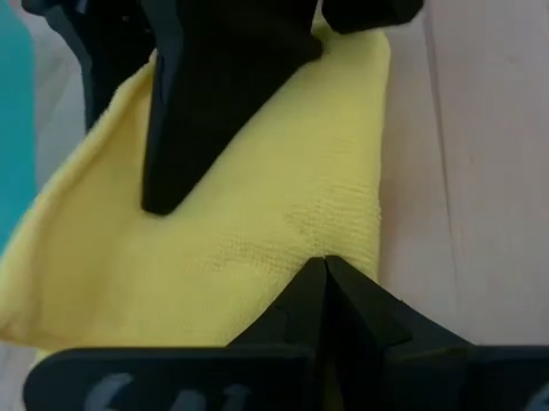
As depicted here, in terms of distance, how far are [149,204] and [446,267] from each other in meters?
0.090

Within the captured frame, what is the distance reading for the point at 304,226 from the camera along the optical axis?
4.18 inches

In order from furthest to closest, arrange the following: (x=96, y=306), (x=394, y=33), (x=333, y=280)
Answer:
1. (x=394, y=33)
2. (x=96, y=306)
3. (x=333, y=280)

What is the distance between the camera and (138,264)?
0.377 feet

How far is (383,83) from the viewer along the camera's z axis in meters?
0.125

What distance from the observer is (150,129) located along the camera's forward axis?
0.115m

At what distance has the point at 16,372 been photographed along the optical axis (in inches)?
5.43

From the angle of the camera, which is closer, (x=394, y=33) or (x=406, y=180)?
(x=406, y=180)

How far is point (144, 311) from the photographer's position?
0.109 m

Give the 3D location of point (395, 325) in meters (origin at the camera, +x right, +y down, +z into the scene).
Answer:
(0.021, 0.021, 0.064)

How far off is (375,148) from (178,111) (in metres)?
0.061

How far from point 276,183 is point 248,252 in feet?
0.076

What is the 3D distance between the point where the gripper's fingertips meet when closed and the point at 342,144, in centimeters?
4.0

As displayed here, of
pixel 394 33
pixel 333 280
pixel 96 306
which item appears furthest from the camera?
pixel 394 33

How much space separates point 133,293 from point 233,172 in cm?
4.8

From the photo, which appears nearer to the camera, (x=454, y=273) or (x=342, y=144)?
(x=454, y=273)

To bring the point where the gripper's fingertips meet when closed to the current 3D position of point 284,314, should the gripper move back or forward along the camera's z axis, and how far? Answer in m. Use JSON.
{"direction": "back", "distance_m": 0.040}

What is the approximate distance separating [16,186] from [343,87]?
160 mm

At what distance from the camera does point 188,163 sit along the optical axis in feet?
0.398

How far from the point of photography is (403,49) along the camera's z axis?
0.465 ft

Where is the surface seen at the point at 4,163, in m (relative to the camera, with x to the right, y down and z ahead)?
(-0.128, -0.020, 0.179)

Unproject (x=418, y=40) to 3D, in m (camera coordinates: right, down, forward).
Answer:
(0.056, -0.064, 0.141)

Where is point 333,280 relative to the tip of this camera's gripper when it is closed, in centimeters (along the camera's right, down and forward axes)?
(0.0, -0.2, -2.1)

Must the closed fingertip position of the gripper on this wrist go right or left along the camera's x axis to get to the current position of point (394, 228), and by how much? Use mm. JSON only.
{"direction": "right", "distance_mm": 21}

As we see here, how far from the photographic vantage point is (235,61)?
0.115 m
